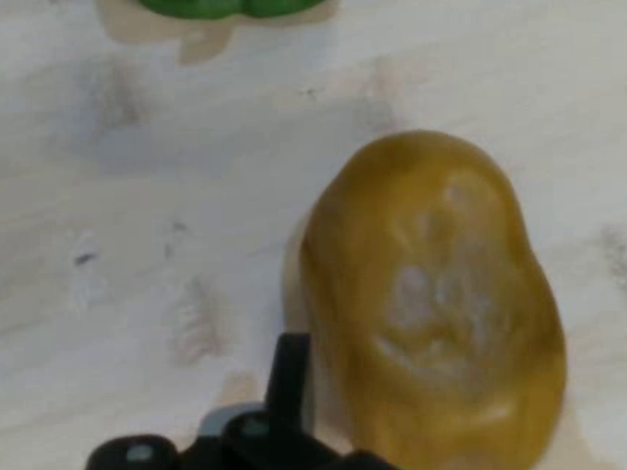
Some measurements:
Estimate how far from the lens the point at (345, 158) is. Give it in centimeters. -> 27.3 cm
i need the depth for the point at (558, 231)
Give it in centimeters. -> 27.4 cm
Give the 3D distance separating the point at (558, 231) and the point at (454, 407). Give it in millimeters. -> 87 mm
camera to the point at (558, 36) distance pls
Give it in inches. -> 11.3 in
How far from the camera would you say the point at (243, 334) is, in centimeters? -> 26.0 cm
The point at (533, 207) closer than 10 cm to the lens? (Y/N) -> N
